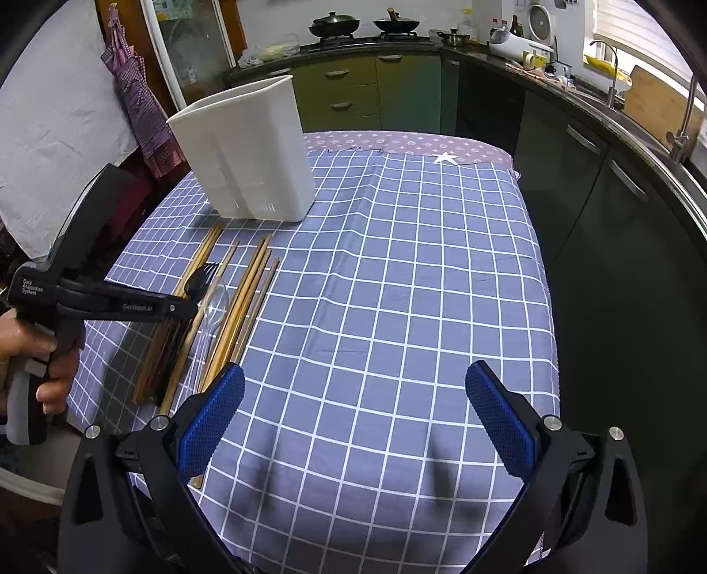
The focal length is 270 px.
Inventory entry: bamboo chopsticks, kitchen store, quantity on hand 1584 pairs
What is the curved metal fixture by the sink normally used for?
Running water for washing
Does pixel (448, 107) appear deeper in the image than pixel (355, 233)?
yes
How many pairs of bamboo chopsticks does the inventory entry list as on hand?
The inventory entry lists 1584 pairs of bamboo chopsticks on hand.
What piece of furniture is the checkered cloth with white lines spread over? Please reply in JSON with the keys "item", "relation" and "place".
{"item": "checkered cloth", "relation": "on", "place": "table"}
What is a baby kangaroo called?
A joey
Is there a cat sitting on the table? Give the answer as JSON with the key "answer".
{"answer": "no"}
